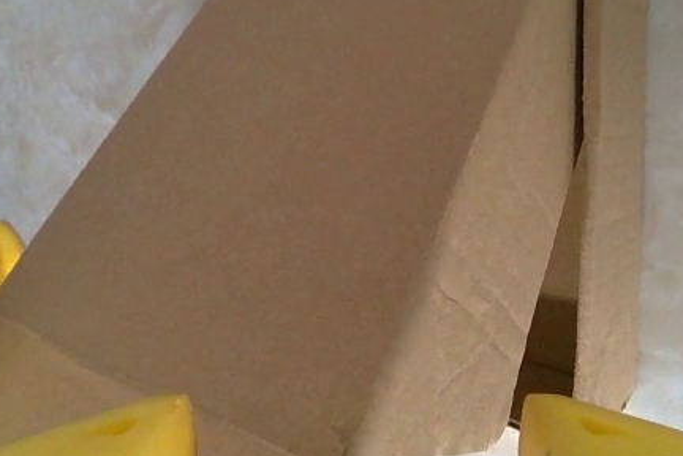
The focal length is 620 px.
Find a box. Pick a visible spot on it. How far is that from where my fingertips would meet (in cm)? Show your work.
Where the fingertips would meet: pixel (358, 425), depth ≈ 9.3 cm
Box: pixel (302, 239), depth ≈ 13.5 cm
Forward = object depth − fingertip depth = 13.5 − 9.3 = 4.2 cm
Right of the fingertips ≈ -1.2 cm
Down from the fingertips ≈ -2.5 cm
Total distance = √(forward² + right² + down²) = √(4.2² + (-1.2)² + (-2.5)²) = 5.0 cm
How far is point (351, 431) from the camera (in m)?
0.103
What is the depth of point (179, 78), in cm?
21.1
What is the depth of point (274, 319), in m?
0.125
